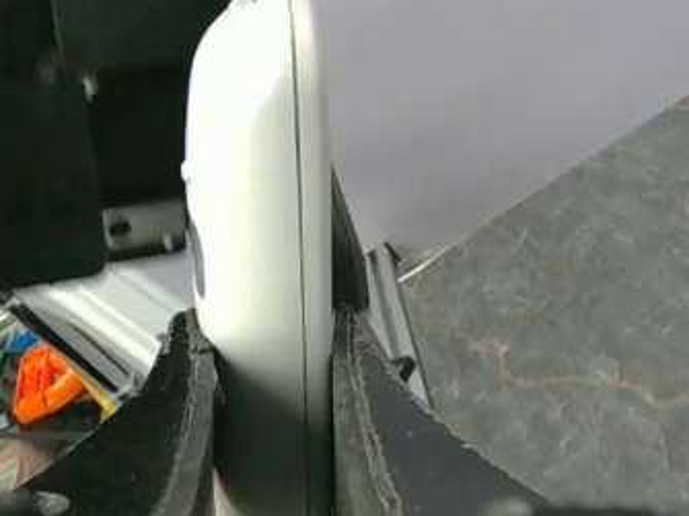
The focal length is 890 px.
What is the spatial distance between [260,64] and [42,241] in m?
0.12

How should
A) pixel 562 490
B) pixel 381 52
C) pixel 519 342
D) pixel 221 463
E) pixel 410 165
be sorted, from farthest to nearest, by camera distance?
pixel 410 165 > pixel 381 52 > pixel 519 342 > pixel 562 490 > pixel 221 463

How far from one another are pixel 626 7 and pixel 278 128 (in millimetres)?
693

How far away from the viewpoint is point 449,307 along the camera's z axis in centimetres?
72.0

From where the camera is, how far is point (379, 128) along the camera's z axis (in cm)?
77.4

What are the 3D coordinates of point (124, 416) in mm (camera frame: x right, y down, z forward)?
(-24, 17, 97)

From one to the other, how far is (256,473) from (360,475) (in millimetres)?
42

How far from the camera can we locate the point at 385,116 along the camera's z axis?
30.22 inches

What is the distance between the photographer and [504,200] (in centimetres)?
82.3

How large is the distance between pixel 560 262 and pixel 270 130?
590 millimetres

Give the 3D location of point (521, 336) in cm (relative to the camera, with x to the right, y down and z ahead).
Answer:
(12.6, 5.6, 64.9)

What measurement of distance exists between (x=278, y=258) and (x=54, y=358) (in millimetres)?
866

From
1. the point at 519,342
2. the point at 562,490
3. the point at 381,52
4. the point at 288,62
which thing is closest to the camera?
the point at 288,62

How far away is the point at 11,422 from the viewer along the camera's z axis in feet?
2.96

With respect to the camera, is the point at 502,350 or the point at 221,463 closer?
the point at 221,463

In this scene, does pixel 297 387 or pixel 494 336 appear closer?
pixel 297 387

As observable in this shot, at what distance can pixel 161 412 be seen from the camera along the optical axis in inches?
3.85

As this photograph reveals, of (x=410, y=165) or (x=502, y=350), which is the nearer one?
(x=502, y=350)

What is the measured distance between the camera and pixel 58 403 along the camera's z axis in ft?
2.94

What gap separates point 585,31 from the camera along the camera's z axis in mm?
744

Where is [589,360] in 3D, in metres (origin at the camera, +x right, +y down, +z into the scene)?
(0.159, 0.067, 0.594)

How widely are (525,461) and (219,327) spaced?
0.48 metres

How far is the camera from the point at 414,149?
2.585 feet
